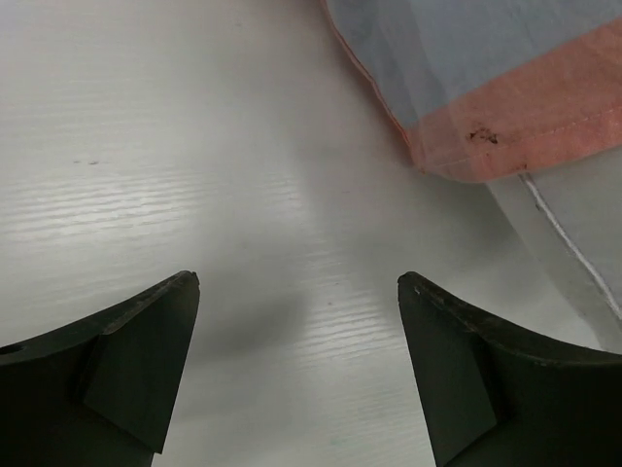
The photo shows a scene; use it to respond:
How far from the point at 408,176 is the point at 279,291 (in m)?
0.102

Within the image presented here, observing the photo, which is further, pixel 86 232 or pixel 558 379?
pixel 86 232

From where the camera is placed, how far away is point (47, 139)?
0.175 metres

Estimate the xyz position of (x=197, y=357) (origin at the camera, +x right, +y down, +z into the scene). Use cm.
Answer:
(-5.8, 6.0, 19.1)

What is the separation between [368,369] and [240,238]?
0.103m

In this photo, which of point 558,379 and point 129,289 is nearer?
point 558,379

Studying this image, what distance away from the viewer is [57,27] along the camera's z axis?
0.177m

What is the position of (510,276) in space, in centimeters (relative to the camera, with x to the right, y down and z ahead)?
(12.8, 2.5, 24.6)

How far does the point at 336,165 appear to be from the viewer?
0.214m

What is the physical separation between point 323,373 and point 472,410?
13.2cm

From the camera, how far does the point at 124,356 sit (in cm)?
9.4

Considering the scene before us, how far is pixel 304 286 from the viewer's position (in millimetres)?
207

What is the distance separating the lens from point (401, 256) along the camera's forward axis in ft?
0.734

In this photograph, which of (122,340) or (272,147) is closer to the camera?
(122,340)

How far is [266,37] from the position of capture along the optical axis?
205mm

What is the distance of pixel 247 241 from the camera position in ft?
0.653

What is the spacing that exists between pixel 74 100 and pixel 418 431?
0.255 metres
